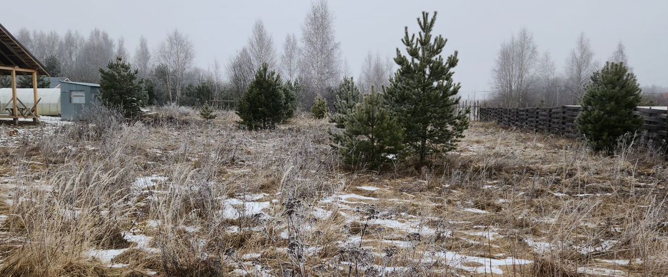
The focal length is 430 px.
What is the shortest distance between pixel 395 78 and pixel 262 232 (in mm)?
5301

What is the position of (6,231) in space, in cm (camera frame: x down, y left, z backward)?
(79, 278, -359)

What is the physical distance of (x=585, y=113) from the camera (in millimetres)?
10434

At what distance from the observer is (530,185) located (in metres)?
6.26

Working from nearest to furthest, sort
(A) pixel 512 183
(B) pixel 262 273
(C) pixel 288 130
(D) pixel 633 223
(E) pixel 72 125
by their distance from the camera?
(B) pixel 262 273
(D) pixel 633 223
(A) pixel 512 183
(E) pixel 72 125
(C) pixel 288 130

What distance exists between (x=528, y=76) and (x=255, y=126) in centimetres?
3823

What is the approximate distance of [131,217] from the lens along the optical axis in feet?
14.0

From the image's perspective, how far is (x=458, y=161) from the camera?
27.9 ft

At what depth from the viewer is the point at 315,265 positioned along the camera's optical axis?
312 cm

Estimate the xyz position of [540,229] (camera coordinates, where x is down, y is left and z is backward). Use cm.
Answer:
(89, -201, -416)

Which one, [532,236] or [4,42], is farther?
[4,42]

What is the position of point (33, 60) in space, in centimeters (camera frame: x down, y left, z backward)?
(-301, 1154, -1644)

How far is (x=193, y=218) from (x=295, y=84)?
86.4 feet

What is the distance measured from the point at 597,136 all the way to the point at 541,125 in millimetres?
7692

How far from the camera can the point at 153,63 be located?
187 ft

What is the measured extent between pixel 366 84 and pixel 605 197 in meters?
43.7

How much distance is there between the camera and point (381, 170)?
7.54 meters

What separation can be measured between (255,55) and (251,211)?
30.3 metres

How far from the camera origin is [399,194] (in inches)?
226

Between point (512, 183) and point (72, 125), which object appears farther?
point (72, 125)

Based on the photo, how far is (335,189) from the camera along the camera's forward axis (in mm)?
5435

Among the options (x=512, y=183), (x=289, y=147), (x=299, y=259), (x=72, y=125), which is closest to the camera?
(x=299, y=259)

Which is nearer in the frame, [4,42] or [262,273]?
[262,273]
